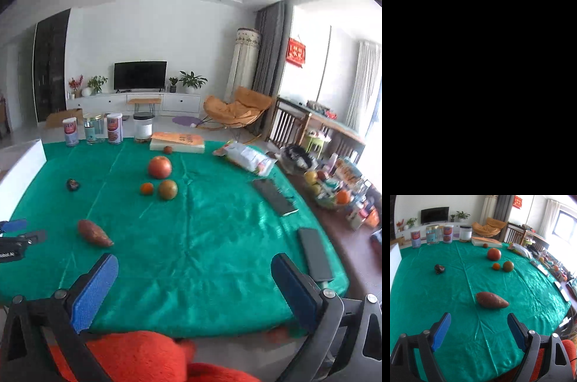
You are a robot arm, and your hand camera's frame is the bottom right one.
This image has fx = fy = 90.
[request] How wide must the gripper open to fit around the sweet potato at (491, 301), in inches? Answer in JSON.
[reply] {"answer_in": 1.5}
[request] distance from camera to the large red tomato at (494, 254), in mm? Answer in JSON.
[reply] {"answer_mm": 376}
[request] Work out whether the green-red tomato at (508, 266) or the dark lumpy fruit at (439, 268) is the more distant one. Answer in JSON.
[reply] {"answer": "green-red tomato"}
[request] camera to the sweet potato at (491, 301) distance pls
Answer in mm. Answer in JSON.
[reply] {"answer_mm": 209}
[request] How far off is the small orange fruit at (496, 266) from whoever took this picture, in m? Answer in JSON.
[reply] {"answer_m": 0.346}
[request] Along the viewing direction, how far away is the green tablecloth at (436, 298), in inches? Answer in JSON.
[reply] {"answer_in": 8.7}
